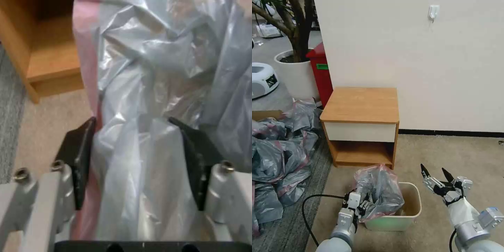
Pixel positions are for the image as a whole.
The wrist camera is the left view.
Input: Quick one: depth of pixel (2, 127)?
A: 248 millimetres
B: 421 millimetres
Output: B
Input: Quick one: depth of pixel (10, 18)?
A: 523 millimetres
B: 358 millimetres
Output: B
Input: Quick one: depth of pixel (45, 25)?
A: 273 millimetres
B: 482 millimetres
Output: B
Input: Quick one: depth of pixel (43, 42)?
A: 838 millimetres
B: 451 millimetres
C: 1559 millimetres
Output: B
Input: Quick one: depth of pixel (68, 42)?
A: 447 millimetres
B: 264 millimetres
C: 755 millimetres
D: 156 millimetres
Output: A
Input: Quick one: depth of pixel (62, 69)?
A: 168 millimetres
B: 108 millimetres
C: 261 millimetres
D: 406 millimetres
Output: D
